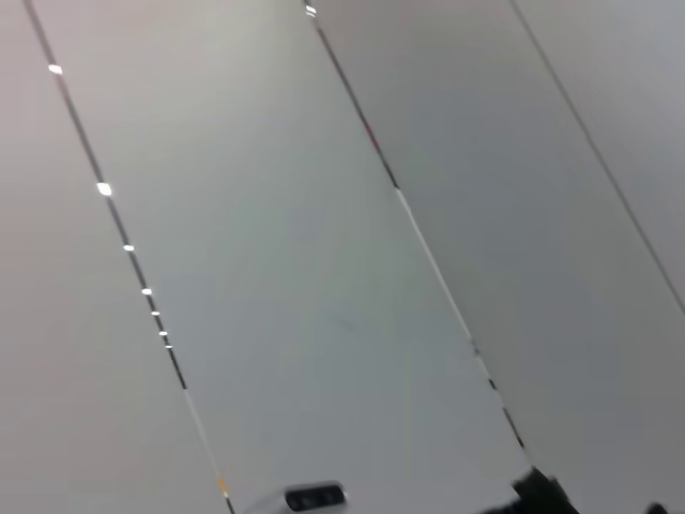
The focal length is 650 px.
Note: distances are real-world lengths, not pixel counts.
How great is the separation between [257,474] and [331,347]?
19.2 centimetres

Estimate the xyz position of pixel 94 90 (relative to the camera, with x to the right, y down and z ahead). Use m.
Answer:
(-0.370, -0.244, 0.949)

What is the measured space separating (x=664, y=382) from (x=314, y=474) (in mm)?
440

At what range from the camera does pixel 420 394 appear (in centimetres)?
90.9

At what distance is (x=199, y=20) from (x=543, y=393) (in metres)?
0.747

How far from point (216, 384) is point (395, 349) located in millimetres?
251

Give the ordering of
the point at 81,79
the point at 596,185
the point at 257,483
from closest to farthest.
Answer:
the point at 596,185, the point at 257,483, the point at 81,79

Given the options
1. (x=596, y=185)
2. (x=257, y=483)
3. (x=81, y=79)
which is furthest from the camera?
(x=81, y=79)

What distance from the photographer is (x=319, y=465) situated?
0.857 m

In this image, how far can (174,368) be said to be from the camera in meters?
0.857

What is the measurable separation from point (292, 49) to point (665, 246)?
0.639m

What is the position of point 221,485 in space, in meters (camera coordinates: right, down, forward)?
(-0.163, 0.287, 0.827)

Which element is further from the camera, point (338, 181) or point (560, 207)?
point (338, 181)

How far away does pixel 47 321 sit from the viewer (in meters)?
0.840

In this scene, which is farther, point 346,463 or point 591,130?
point 346,463

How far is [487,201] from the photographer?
0.834m

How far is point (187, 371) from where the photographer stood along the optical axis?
0.860 meters

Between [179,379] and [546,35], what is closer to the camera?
[546,35]

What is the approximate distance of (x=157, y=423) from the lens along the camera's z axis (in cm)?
83.3

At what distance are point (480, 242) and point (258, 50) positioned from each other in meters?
0.467

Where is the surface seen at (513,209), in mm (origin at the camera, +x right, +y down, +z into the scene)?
(201, -61, 798)

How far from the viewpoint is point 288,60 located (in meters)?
1.026

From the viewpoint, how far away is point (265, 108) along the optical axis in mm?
994
